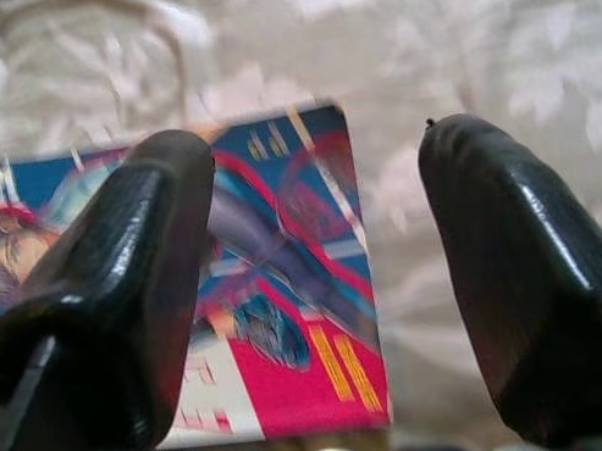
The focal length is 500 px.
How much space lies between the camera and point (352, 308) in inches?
8.33

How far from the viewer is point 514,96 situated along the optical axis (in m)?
0.264

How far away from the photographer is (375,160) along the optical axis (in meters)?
0.255

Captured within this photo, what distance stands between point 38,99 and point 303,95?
167 mm

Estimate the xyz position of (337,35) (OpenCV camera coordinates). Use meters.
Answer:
(0.023, -0.119, 0.301)

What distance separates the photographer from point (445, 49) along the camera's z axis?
0.286 m

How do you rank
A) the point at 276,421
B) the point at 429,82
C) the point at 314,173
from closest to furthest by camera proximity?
the point at 276,421
the point at 314,173
the point at 429,82

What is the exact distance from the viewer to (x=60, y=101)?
301 millimetres

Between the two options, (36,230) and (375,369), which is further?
(36,230)

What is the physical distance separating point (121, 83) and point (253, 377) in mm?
202

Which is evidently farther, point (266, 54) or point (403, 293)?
point (266, 54)

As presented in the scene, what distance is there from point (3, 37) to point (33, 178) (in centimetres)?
14.7

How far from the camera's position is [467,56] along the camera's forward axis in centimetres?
28.1

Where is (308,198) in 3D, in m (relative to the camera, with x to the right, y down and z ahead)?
(0.003, -0.013, 0.233)

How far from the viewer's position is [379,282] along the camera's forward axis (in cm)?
22.5

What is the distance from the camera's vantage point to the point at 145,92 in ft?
0.973

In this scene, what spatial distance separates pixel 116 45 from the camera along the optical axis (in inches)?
12.53

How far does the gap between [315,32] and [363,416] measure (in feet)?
0.745

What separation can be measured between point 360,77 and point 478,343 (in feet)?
0.748

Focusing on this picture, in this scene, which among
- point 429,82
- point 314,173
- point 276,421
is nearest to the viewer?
point 276,421

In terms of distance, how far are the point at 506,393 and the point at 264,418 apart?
0.146 meters

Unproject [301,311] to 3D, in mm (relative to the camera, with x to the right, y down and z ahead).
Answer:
(0, 38, 214)

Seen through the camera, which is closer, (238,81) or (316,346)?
(316,346)
